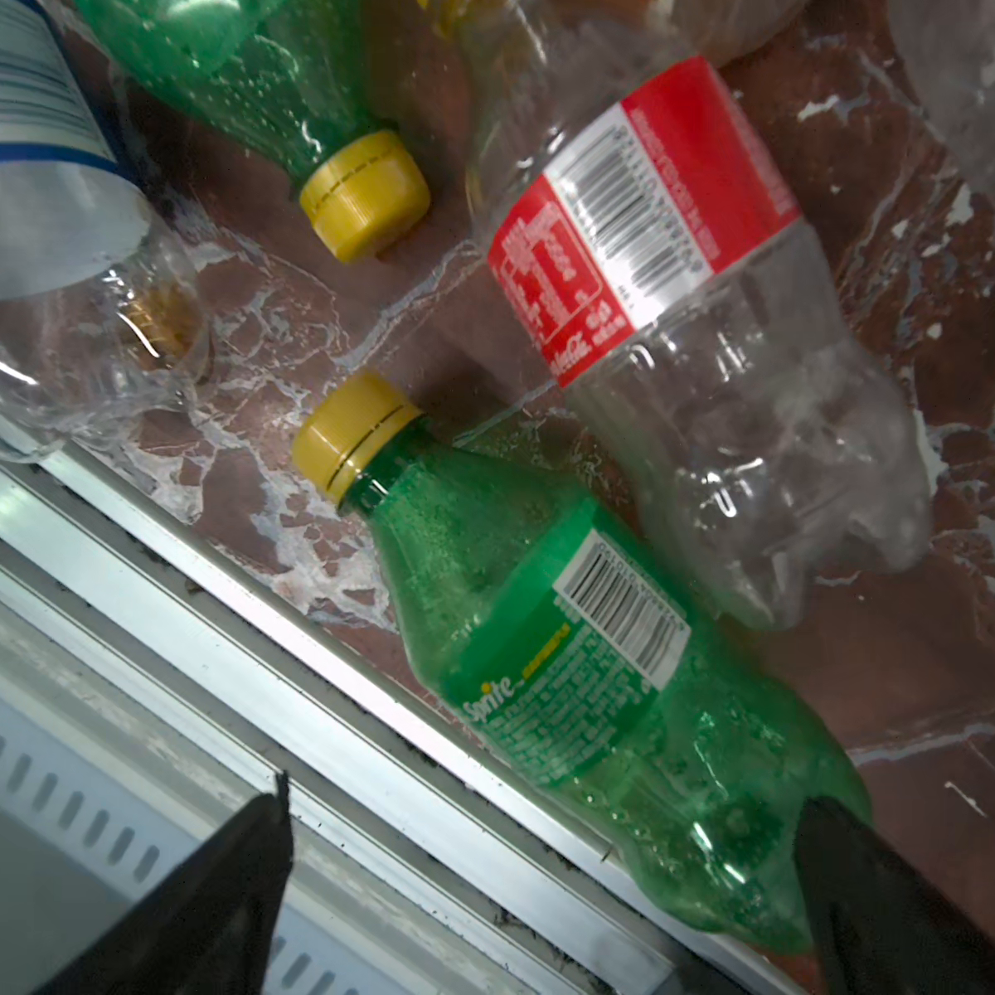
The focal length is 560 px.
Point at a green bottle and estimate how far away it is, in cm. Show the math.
Location: (565, 647)
Edges: (495, 750), (662, 573)
Size in pixels = sqrt((662 - 495)^2 + (750 - 573)^2) = 243 px
Physical size ≈ 5.2 cm
Depth = focal length * physical size / size in pixels = 560 * 5.2 / 243 = 12.0 cm
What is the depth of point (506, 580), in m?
0.118
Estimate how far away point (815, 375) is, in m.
0.103
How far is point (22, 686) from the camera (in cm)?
19.3
